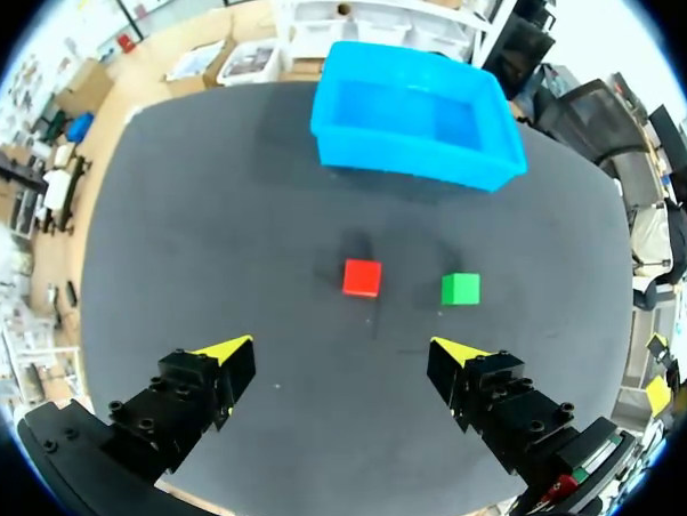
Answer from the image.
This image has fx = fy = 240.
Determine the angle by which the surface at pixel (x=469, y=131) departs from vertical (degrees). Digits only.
86
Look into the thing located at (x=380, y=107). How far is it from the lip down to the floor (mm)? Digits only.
70
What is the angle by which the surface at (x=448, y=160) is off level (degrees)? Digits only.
83
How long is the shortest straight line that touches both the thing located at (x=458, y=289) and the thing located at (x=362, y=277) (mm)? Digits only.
70
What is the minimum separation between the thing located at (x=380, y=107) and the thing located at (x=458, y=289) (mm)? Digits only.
102
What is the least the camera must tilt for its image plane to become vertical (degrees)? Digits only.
82
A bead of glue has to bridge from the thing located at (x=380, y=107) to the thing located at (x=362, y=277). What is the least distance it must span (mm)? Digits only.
100
